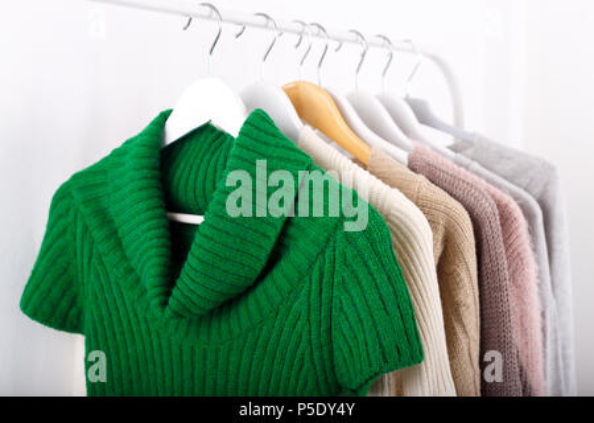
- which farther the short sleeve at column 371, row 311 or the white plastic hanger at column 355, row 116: the white plastic hanger
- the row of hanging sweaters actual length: 0.80 metres
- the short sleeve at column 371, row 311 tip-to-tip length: 0.24 metres
